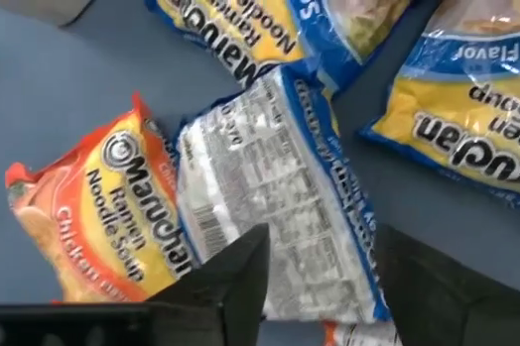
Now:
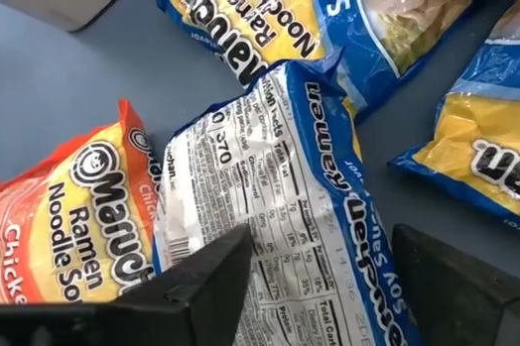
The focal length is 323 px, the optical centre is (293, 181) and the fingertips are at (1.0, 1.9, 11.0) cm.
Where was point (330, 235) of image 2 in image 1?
[325, 191]
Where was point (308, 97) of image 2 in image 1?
[297, 92]
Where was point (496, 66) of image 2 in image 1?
[429, 55]
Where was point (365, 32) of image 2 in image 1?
[333, 32]
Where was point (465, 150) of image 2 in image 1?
[409, 120]
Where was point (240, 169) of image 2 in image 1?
[251, 148]
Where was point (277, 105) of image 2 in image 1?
[275, 99]
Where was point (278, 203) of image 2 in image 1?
[284, 172]
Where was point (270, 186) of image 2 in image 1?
[277, 160]
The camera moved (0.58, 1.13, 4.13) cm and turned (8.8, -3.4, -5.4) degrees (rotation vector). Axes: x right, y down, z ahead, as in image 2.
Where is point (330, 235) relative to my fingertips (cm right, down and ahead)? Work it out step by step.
Match in image 1: (325, 191)
Lens distortion: small, but the parallax is too slight for a reliable depth
Estimated depth ≈ 10.0 cm
Right of the camera = (x - centre x) · depth / focal length = (330 - 293) · 10.0 / 323 = 1.1 cm
Down from the camera = (y - centre y) · depth / focal length = (235 - 181) · 10.0 / 323 = 1.7 cm
From the fingertips = (right, down, depth) - fingertips = (1.1, 1.7, 10.0) - (1.0, 1.9, 11.0) = (0.1, -0.2, -1.0) cm
Would the fingertips close on that exact spot? yes
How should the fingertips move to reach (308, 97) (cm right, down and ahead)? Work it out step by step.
Match in image 1: (297, 92)
Lens distortion: small
With the camera's turn undone = (297, 92) rotated by (-8.8, 3.4, 5.4) degrees = (322, 145)
Shift in y = 145 - 97 = 48 px
Pixels from centre = 145 - 181 = -36 px
Depth = (focal length · move down - pixels from centre · move ahead) / shift = (323 · 1.13 - (-36) · 4.13) / 48 = (364.99 - (-148.68)) / 48 = 513.67 / 48 = 10.7 cm
Right of the camera = (x - centre x) · depth / focal length = (308 - 293) · 10.7 / 323 = 0.5 cm
Down from the camera = (y - centre y) · depth / focal length = (97 - 181) · 10.7 / 323 = -2.8 cm
From the fingertips = (right, down, depth) - fingertips = (0.5, -2.8, 10.7) - (1.0, 1.9, 11.0) = (-0.5, -4.7, -0.3) cm
Would the fingertips close on that exact spot? no
